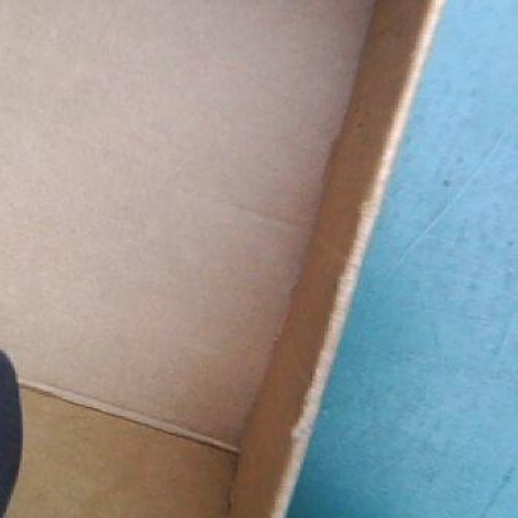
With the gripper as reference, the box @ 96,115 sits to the left.
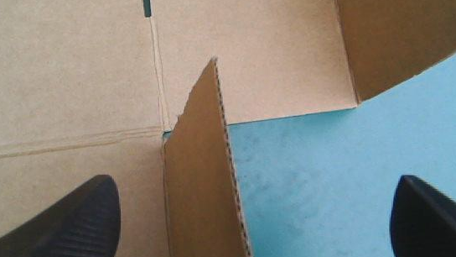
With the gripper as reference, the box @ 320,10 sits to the right.
